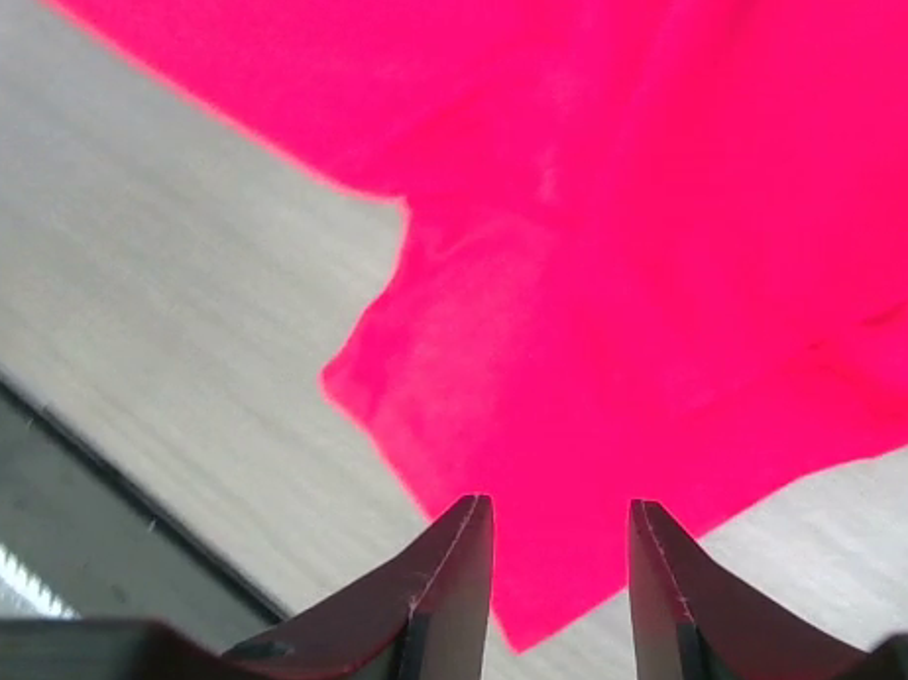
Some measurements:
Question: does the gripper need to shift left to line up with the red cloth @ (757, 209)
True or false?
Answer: False

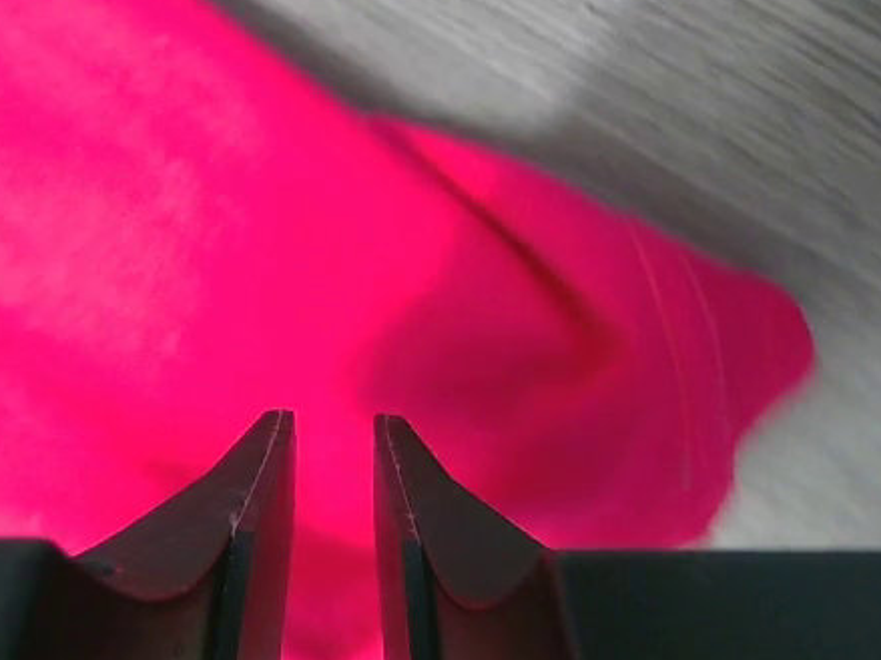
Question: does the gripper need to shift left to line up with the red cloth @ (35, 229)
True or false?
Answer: True

